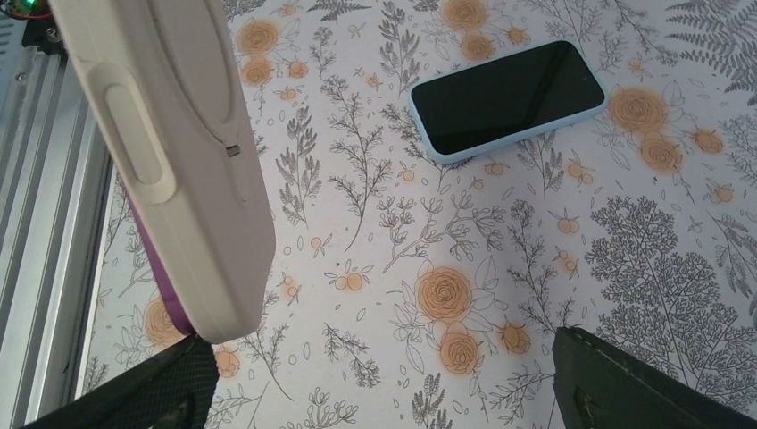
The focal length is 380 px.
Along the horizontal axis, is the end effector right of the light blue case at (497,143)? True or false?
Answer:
false
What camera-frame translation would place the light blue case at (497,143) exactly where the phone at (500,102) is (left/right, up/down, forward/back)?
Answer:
0.2 inches to the right, 1.4 inches up, 0.3 inches forward
